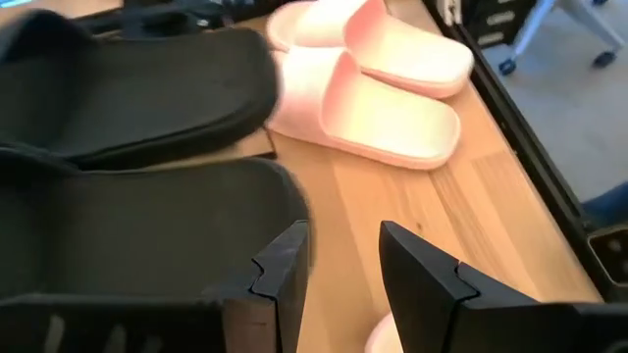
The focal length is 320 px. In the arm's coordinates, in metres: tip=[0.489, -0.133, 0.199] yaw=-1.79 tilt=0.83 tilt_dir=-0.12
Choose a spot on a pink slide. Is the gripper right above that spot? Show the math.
Pink slide: at (410, 58)
Where the gripper would land: (352, 303)
Offset right in the picture ≈ 0.077 m
Offset up in the picture ≈ 0.252 m
Picture right, in the arm's axes = (cos(yaw), sin(yaw)) = (cos(-1.79), sin(-1.79)) = (-0.217, -0.976)
Picture up, in the arm's axes = (-sin(yaw), cos(yaw)) = (0.976, -0.217)
Move = offset right × picture right + offset up × picture up = 0.077 × (-0.217, -0.976) + 0.252 × (0.976, -0.217) = (0.229, -0.130) m
Goal = tip + move = (0.489, -0.133) + (0.229, -0.130) = (0.718, -0.263) m
Length of the move = √(0.229² + (-0.130)²) = 0.263 m
Lined up (within 0.02 m)? 0.263 ≥ 0.02, so no
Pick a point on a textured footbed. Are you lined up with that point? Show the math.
Textured footbed: at (151, 233)
Where the gripper would land: (352, 303)
Offset right in the picture ≈ -0.090 m
Offset up in the picture ≈ 0.012 m
Picture right, in the arm's axes = (cos(yaw), sin(yaw)) = (cos(-1.79), sin(-1.79)) = (-0.217, -0.976)
Picture up, in the arm's axes = (-sin(yaw), cos(yaw)) = (0.976, -0.217)
Move = offset right × picture right + offset up × picture up = -0.090 × (-0.217, -0.976) + 0.012 × (0.976, -0.217) = (0.031, 0.085) m
Goal = tip + move = (0.489, -0.133) + (0.031, 0.085) = (0.520, -0.048) m
Length of the move = √(0.031² + 0.085²) = 0.090 m
Lined up (within 0.02 m)? 0.090 ≥ 0.02, so no
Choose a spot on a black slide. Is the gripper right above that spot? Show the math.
Black slide: at (119, 103)
Where the gripper would land: (352, 303)
Offset right in the picture ≈ -0.123 m
Offset up in the picture ≈ 0.085 m
Picture right, in the arm's axes = (cos(yaw), sin(yaw)) = (cos(-1.79), sin(-1.79)) = (-0.217, -0.976)
Picture up, in the arm's axes = (-sin(yaw), cos(yaw)) = (0.976, -0.217)
Move = offset right × picture right + offset up × picture up = -0.123 × (-0.217, -0.976) + 0.085 × (0.976, -0.217) = (0.110, 0.102) m
Goal = tip + move = (0.489, -0.133) + (0.110, 0.102) = (0.599, -0.031) m
Length of the move = √(0.110² + 0.102²) = 0.150 m
Lined up (within 0.02 m)? 0.150 ≥ 0.02, so no
